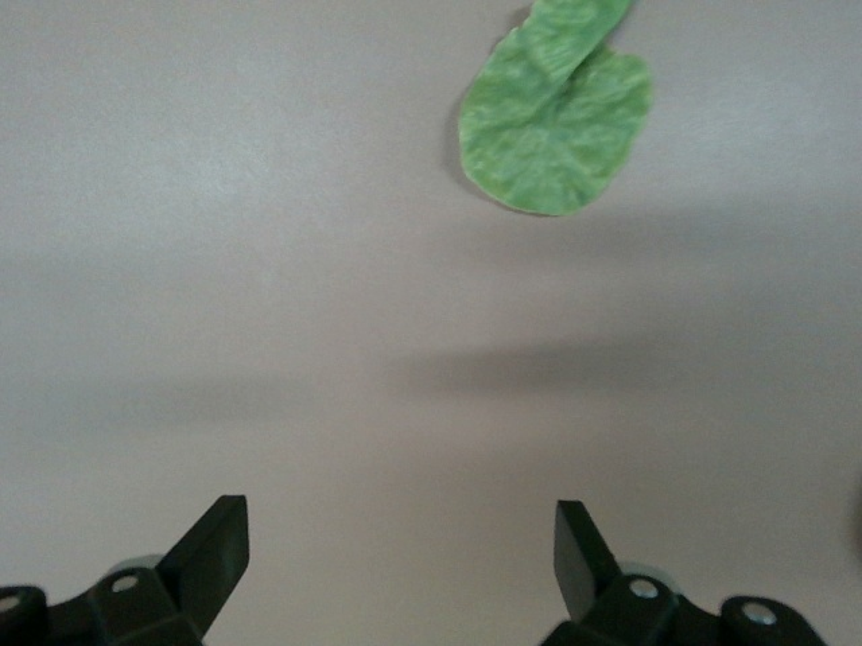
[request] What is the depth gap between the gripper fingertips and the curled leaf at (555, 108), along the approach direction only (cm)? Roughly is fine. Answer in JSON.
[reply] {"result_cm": 16}
